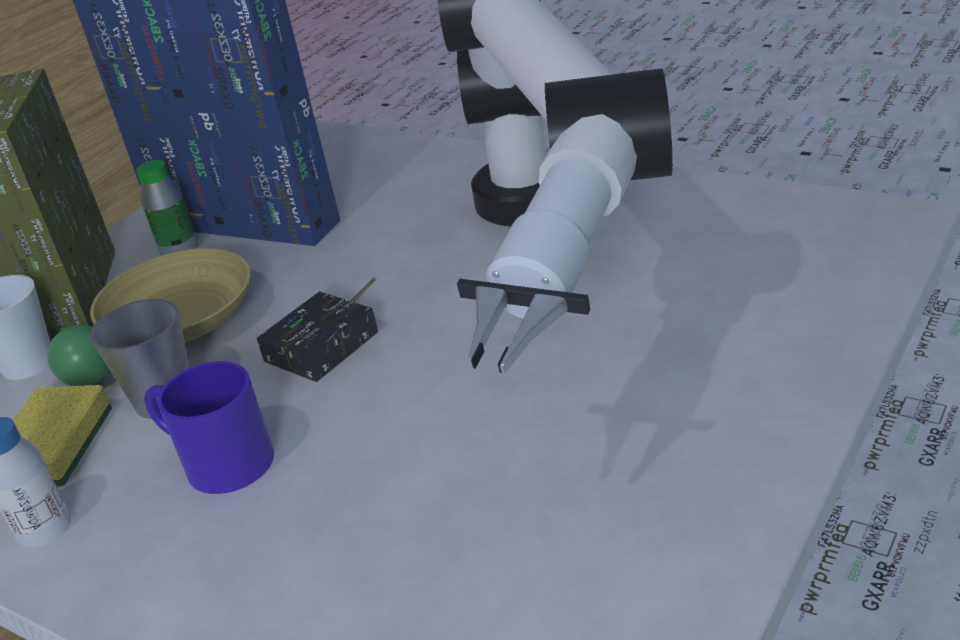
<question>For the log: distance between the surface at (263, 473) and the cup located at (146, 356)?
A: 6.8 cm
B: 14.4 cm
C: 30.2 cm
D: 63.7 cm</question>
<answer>B: 14.4 cm</answer>
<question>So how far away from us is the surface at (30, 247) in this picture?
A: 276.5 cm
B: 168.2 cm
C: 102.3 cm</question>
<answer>C: 102.3 cm</answer>
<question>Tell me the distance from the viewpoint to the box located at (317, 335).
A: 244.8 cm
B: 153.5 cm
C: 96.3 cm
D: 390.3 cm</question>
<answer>C: 96.3 cm</answer>
